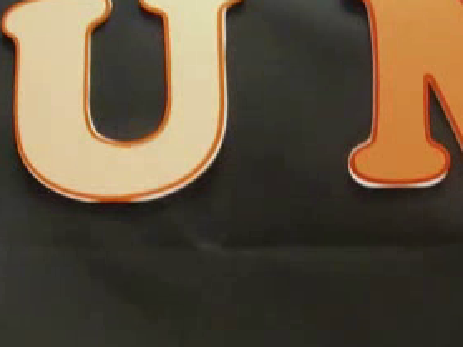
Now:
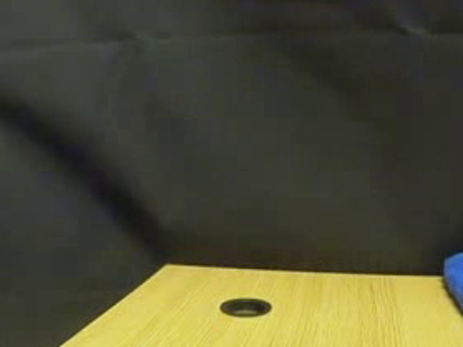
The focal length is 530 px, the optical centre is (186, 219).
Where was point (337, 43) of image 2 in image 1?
[129, 252]
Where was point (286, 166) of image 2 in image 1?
out of view
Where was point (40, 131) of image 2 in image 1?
out of view
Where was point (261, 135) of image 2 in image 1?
[61, 336]
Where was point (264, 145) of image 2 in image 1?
[64, 345]
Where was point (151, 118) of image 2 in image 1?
out of view
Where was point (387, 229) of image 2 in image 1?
out of view
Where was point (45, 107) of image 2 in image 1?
out of view
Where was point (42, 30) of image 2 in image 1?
out of view
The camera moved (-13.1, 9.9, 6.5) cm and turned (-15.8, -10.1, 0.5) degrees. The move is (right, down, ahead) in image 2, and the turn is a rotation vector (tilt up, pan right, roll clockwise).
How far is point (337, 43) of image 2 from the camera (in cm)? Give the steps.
In image 1: (129, 252)
Lens distortion: too large to triangulate
Depth by eye ≈ 56.6 cm
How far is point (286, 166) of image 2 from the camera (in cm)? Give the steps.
In image 1: out of view, so can't triangulate
Depth by eye ≈ 63.5 cm
